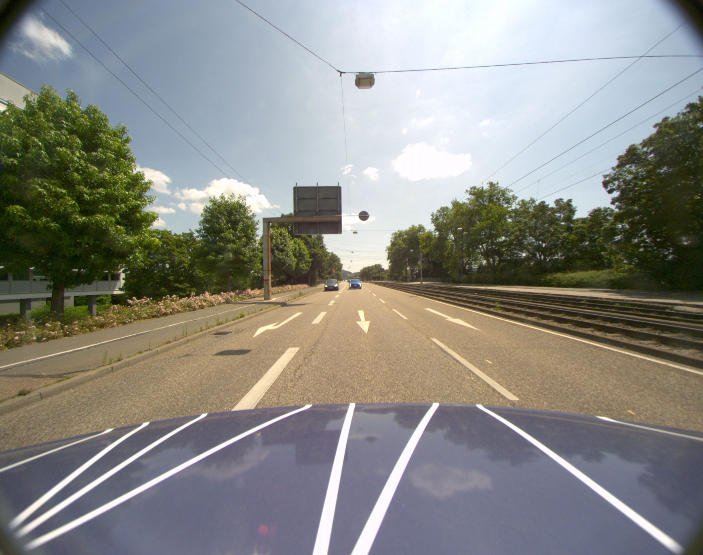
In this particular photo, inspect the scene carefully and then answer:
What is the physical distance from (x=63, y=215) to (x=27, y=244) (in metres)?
1.57

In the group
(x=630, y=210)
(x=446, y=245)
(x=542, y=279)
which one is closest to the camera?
(x=630, y=210)

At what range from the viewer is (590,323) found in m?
8.07

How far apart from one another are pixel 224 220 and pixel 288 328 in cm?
1278

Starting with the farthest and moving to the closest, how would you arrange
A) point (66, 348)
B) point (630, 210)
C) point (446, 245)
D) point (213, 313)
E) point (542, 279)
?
point (446, 245) → point (542, 279) → point (630, 210) → point (213, 313) → point (66, 348)

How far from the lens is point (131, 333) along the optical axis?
7.71m

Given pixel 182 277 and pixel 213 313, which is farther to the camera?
pixel 182 277

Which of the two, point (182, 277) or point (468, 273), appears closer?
point (182, 277)

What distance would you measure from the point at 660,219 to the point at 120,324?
28.4 metres

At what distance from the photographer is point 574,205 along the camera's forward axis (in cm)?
3345

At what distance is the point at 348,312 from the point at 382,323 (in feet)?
11.6

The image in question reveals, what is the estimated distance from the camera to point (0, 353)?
5568mm

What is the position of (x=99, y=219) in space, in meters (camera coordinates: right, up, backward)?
(-7.92, 1.91, -7.73)

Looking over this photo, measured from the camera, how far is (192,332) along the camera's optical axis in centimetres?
772

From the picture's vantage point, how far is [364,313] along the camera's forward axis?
37.1 feet

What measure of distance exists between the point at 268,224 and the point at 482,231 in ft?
127

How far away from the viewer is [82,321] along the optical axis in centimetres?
782

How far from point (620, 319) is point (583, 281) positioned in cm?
2117

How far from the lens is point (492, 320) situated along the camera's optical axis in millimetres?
8719

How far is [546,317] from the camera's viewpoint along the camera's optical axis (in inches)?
380

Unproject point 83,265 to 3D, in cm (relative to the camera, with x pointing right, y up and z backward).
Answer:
(-854, 45, -784)

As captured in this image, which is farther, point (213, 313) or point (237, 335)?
point (213, 313)

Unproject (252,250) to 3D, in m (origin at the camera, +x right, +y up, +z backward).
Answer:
(-7.69, 2.31, -18.99)
